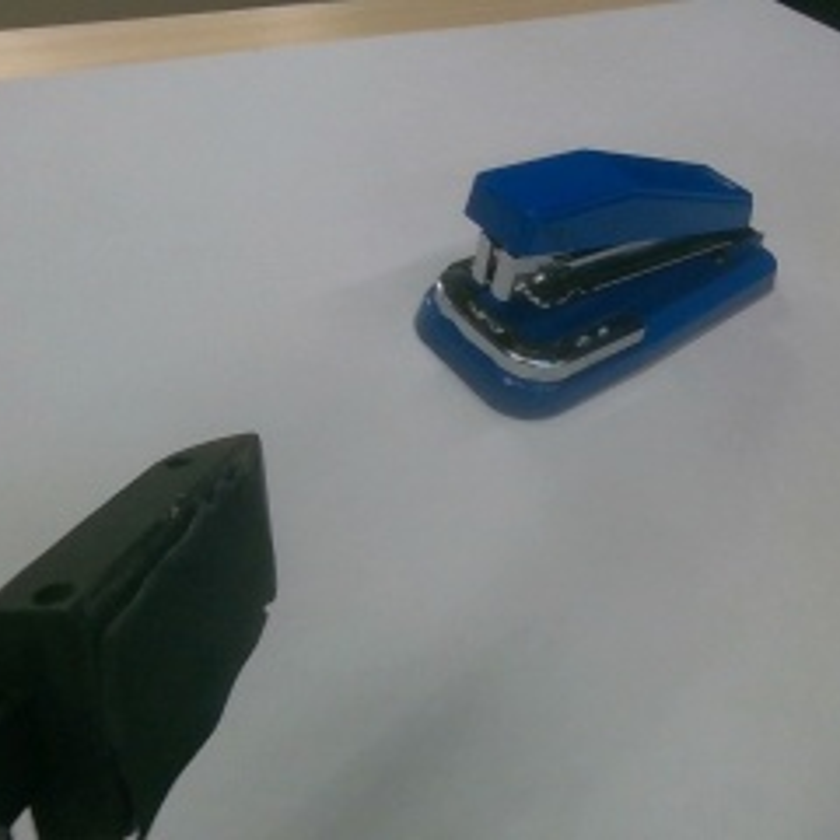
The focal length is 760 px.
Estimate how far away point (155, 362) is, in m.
0.20
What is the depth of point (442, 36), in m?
0.40
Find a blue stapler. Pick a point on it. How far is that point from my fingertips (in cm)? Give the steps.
Where the fingertips would meet: pixel (583, 470), depth ≈ 11.4 cm
Blue stapler: pixel (638, 211), depth ≈ 20.8 cm
Ahead = object depth - fingertip depth = 20.8 - 11.4 = 9.4 cm
Right of the fingertips ≈ 2.3 cm
Down from the fingertips ≈ -6.5 cm
Total distance = √(ahead² + right² + down²) = √(9.4² + 2.3² + (-6.5)²) = 11.7 cm
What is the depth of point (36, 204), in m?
0.24
